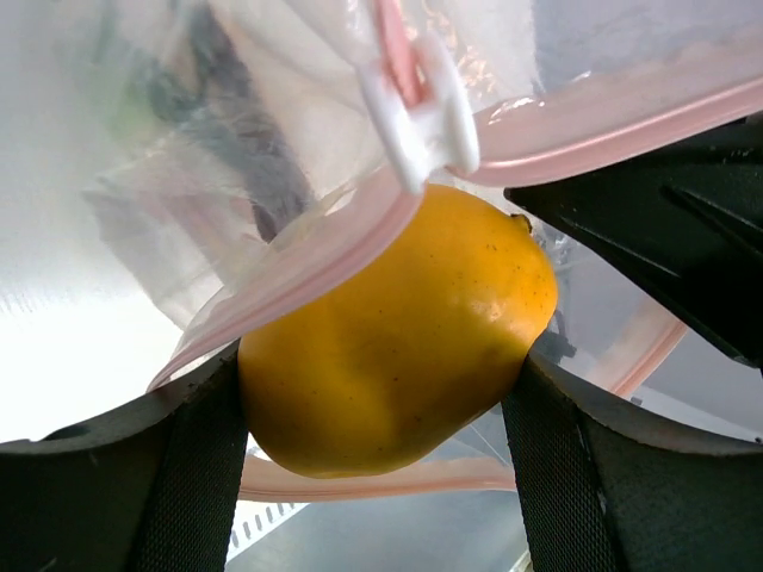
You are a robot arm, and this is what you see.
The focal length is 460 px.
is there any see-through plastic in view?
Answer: yes, there is
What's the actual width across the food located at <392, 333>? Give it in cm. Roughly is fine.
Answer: About 4 cm across.
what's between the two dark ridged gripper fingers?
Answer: a yellow-orange fruit
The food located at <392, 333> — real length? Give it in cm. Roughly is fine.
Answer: Around 8 cm, longest side.
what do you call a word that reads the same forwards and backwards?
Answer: it's called a palindrome.
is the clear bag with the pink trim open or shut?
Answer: it's open, with its edges spread apart.
